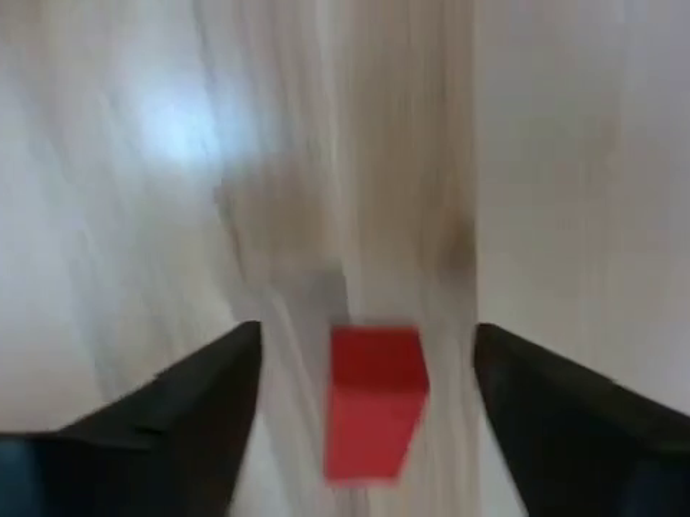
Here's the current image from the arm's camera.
(1) Point to the red block, then give the depth in inches.
Solution: column 371, row 388, 5.1 in
(2) Pick the nearer of the spot at column 78, row 150 and the spot at column 436, row 239.
Solution: the spot at column 78, row 150
(3) Checking: how far is the spot at column 463, row 213 from my camera right now?
Solution: 5.9 in
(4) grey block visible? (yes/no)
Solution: no
